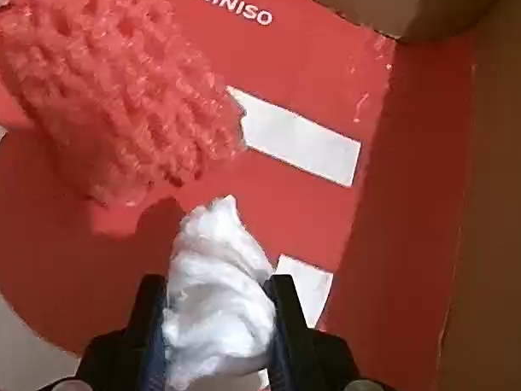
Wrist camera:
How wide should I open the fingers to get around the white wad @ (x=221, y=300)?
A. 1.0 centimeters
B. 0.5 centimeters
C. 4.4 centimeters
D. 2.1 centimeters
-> D
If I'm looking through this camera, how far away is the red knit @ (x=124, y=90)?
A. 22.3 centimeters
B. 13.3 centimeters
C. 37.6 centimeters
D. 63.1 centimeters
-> B
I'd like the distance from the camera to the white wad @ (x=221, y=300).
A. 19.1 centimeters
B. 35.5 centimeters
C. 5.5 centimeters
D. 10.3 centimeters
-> D
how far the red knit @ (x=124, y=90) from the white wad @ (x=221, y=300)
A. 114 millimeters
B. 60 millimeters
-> B
